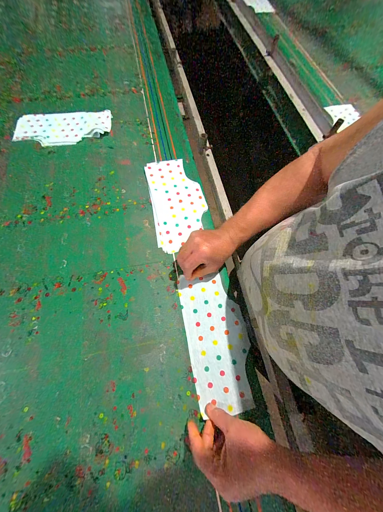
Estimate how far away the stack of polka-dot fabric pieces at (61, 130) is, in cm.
60.5
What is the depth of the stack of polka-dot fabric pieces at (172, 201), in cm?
51.1
